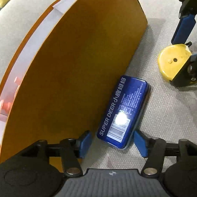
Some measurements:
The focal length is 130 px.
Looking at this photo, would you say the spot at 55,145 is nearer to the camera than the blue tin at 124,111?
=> yep
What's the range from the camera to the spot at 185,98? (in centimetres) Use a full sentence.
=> From the lens, the spot at 185,98 is about 11.6 cm away.
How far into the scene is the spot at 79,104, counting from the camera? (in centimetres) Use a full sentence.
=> The camera is separated from the spot at 79,104 by 13.6 cm.
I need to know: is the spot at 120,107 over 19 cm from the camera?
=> nope
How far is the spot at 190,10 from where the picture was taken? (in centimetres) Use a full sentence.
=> From the viewpoint of this photo, the spot at 190,10 is 8.0 cm away.
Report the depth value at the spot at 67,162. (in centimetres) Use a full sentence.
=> The distance from the camera to the spot at 67,162 is 6.8 cm.
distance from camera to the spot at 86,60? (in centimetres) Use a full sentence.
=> The camera is separated from the spot at 86,60 by 12.4 cm.
